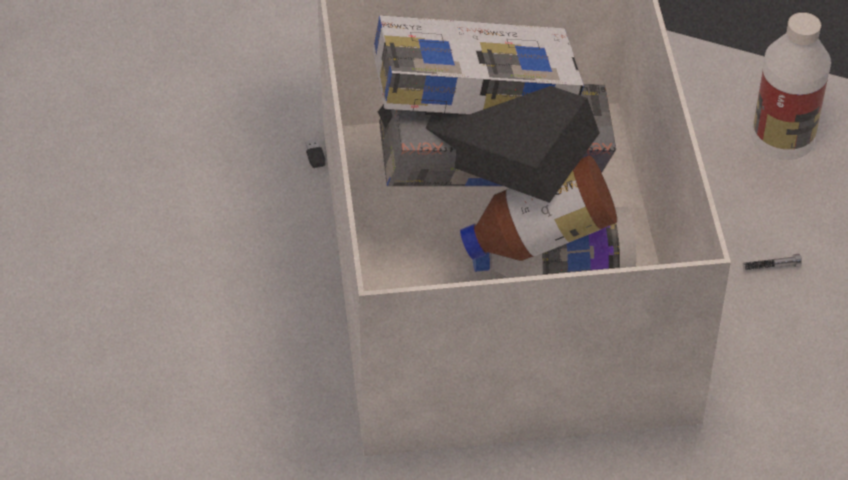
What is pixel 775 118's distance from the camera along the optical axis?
2053 mm

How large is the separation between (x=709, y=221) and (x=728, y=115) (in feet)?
1.28

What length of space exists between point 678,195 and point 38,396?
1.950ft

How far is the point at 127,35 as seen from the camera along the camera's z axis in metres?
2.20

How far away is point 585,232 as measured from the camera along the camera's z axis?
1.88 meters

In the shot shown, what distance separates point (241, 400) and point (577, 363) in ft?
1.02

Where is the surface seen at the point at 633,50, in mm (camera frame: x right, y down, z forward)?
(199, -180, 2031)

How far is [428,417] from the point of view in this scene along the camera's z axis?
71.87 inches

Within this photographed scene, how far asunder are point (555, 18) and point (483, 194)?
0.596 feet

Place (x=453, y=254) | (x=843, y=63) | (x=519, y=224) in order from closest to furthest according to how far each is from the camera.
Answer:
(x=519, y=224) → (x=453, y=254) → (x=843, y=63)

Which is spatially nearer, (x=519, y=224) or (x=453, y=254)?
(x=519, y=224)

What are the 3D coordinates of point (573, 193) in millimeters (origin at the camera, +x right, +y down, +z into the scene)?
(130, -40, 1859)

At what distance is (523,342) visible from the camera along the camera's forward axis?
1762 millimetres

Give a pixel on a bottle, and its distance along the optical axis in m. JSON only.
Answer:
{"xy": [542, 221], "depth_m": 1.867}

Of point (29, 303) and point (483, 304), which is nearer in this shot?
point (483, 304)

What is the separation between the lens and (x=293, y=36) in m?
2.20

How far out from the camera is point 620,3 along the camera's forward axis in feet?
6.67

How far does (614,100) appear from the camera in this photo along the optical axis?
83.96 inches

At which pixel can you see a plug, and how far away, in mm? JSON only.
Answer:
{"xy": [315, 154], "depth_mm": 2083}
